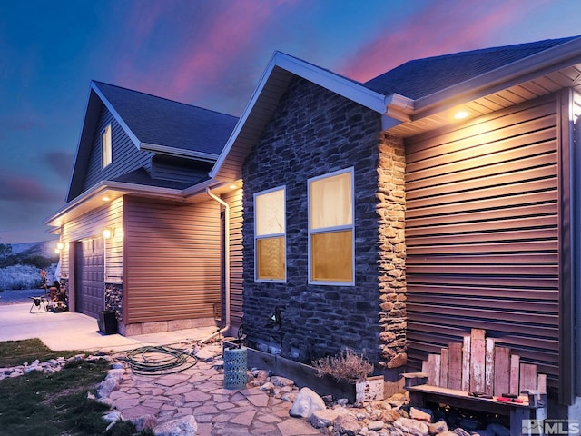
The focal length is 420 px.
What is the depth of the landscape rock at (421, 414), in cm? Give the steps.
Endpoints: (409, 412), (431, 416)
Real span ≈ 22.4 cm
Apparent span = sqrt((431 - 409)^2 + (416 - 412)^2) = 22 px
Distance from the camera = focal length * real span / apparent span = 420 * 22.4 / 22 = 427.6 cm
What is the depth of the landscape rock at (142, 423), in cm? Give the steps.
Endpoints: (130, 419), (156, 419)
Real span ≈ 25.1 cm
Apparent span = 156 - 130 = 26 px
Distance from the camera = focal length * real span / apparent span = 420 * 25.1 / 26 = 405.5 cm
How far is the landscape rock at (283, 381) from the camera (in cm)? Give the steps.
Endpoints: (270, 380), (294, 384)
Real span ≈ 31.1 cm
Apparent span = sqrt((294 - 270)^2 + (384 - 380)^2) = 24 px
Distance from the camera = focal length * real span / apparent span = 420 * 31.1 / 24 = 544.2 cm
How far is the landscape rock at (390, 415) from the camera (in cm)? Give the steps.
Endpoints: (381, 415), (400, 415)
Real span ≈ 18.9 cm
Apparent span = 400 - 381 = 19 px
Distance from the camera = focal length * real span / apparent span = 420 * 18.9 / 19 = 417.8 cm
